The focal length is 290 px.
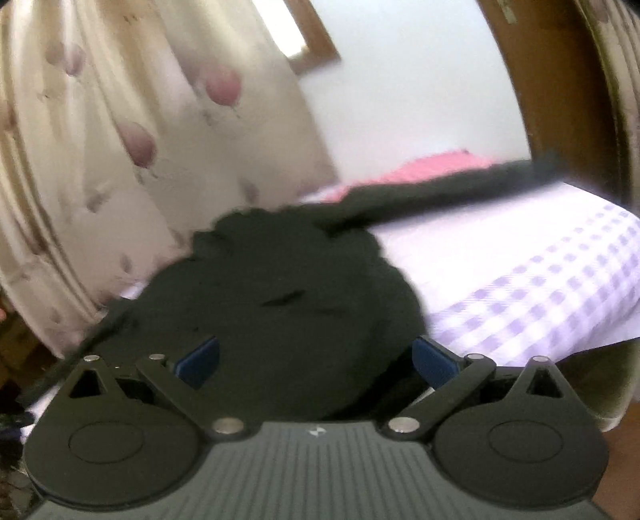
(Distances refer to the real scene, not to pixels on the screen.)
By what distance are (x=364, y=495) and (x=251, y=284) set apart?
0.368 m

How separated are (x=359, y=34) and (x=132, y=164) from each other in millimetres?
722

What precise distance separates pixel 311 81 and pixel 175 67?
35.1 centimetres

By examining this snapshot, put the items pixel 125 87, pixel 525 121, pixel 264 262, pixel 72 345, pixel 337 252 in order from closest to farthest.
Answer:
pixel 337 252
pixel 264 262
pixel 125 87
pixel 525 121
pixel 72 345

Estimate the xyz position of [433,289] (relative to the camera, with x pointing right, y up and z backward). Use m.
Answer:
(0.112, -0.020, -0.269)

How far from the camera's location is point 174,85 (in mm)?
587

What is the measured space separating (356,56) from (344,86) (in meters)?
0.094

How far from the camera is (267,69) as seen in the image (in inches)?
23.74

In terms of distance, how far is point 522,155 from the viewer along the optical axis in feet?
2.348

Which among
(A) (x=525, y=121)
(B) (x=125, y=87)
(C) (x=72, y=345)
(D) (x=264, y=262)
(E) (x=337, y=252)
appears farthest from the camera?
(C) (x=72, y=345)

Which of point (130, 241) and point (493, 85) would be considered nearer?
point (493, 85)

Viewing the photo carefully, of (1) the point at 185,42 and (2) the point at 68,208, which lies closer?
(1) the point at 185,42

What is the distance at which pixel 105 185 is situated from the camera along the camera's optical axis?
720 mm

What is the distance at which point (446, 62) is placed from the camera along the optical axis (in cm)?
61.2

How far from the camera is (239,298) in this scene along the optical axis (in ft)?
1.219

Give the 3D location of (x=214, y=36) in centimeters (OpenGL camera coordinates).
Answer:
(-24.6, 56.4, -52.8)

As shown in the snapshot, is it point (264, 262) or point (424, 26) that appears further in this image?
point (424, 26)

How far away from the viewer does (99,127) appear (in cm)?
64.4

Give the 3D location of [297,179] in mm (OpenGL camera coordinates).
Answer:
(-47, 230, -737)

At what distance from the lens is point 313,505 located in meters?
0.036

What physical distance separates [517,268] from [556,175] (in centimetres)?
24.5

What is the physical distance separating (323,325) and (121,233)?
0.842m

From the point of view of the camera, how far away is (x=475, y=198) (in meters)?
0.391
